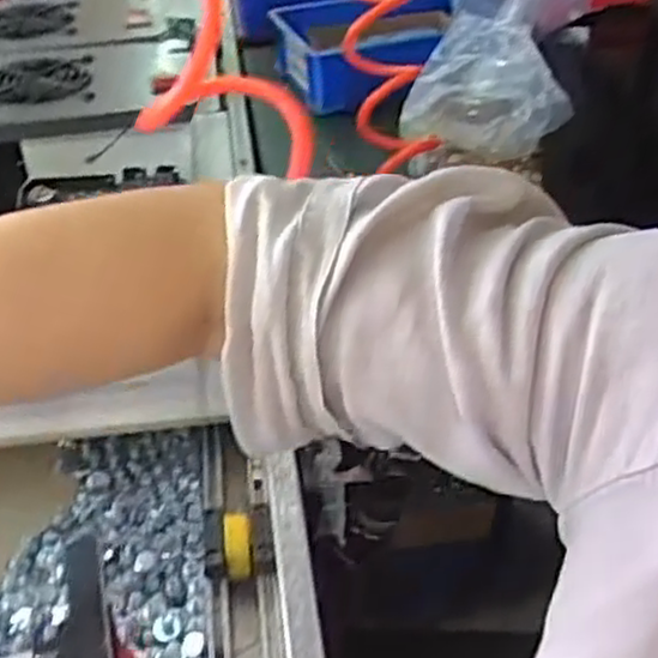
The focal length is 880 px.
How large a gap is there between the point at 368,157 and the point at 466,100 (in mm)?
115

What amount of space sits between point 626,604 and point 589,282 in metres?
0.098

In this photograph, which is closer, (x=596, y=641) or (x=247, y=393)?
(x=596, y=641)

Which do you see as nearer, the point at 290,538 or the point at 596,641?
the point at 596,641

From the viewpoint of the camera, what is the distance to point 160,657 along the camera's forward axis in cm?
59.9

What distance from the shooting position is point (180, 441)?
77.1cm

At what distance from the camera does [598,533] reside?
0.277 meters

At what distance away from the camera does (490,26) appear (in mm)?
913

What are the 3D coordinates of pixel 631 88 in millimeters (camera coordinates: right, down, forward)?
(378, -302, 1117)

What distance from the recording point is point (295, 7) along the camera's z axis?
1.244m

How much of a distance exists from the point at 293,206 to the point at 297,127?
0.479 feet

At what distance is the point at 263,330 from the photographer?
305 millimetres

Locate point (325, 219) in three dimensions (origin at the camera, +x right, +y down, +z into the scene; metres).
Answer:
(-0.001, -0.038, 0.310)

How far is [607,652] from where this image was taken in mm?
273

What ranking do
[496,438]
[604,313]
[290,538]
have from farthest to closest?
[290,538]
[496,438]
[604,313]

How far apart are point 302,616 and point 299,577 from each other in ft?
0.102

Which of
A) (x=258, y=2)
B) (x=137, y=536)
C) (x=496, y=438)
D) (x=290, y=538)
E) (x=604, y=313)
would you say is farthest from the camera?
(x=258, y=2)

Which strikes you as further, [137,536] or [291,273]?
[137,536]

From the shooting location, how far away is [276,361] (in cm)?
30.8

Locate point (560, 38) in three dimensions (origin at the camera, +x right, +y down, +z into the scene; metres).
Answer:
(0.264, -0.331, 1.015)

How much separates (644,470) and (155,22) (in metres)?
0.638

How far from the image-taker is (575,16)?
0.999 metres

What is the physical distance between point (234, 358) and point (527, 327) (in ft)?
0.330
